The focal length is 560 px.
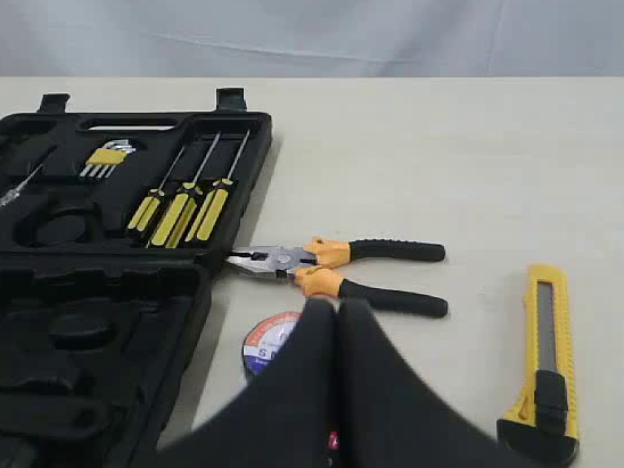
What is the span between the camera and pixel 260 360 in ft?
1.077

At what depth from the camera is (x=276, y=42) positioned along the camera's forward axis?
955mm

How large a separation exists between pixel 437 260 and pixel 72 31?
0.795 metres

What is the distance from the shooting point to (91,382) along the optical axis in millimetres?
314

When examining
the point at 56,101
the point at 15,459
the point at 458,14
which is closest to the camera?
the point at 15,459

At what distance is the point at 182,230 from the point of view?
41.6cm

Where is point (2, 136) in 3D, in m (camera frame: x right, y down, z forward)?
(-0.295, -0.094, 0.541)

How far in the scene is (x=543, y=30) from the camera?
0.823 m

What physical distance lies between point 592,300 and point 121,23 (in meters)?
0.838

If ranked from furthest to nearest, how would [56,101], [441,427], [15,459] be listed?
[56,101], [15,459], [441,427]

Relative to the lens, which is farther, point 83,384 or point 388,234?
point 388,234

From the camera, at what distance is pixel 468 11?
863 millimetres

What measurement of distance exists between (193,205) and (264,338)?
0.144 meters

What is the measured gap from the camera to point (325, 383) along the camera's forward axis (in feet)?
0.281

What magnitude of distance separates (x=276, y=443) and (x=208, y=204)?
37.8 centimetres

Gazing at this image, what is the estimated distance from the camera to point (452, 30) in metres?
0.894

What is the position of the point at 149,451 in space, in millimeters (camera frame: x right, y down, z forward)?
(-77, 102, 276)

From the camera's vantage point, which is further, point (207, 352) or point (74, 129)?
point (74, 129)

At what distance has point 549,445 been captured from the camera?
0.278m

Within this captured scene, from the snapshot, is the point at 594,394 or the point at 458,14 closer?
the point at 594,394

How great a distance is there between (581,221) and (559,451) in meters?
0.203

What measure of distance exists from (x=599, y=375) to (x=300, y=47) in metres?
0.783

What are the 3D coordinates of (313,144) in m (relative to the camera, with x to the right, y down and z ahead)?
(0.002, -0.087, 0.539)
